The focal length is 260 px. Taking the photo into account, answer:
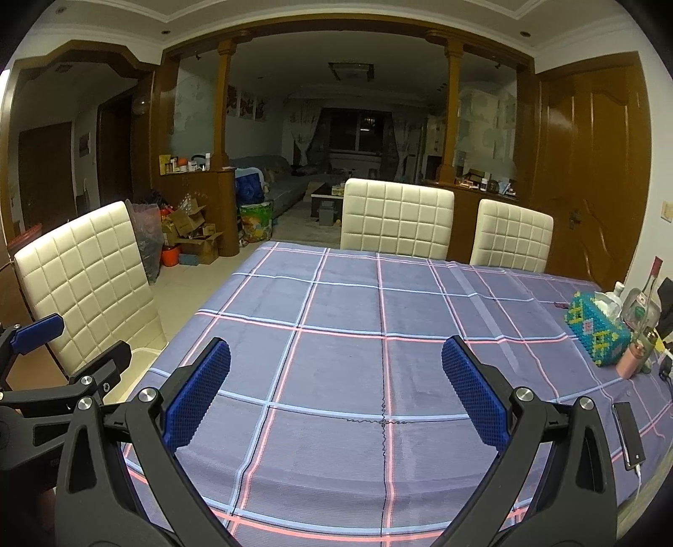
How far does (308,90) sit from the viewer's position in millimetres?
4774

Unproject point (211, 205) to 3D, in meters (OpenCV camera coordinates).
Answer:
(-1.207, -0.621, 2.259)

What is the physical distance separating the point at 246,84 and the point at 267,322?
4.675 m

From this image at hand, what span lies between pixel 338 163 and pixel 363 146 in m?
0.679

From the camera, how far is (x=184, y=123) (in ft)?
7.027

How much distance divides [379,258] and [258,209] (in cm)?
230.4

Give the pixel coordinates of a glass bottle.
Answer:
[643, 303]

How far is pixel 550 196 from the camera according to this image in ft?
4.812

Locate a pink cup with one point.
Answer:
[631,358]

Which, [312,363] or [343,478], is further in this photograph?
[312,363]

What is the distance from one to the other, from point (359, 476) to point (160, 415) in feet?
0.829

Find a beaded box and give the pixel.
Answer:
(597, 332)

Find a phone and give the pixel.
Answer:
(629, 433)

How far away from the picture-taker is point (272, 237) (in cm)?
305.1

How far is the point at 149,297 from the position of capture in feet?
2.148

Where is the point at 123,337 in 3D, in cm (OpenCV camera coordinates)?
(-62.2, 19.9, 54.9)

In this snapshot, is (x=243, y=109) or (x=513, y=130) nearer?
(x=513, y=130)

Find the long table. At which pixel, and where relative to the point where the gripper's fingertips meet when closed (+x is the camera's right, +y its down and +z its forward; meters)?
(336, 303), offset (0.001, 0.033, 0.402)

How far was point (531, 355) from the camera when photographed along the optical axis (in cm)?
38.3

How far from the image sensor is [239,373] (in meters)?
0.344

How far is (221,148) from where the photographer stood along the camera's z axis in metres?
2.079

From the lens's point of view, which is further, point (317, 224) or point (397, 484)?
point (317, 224)
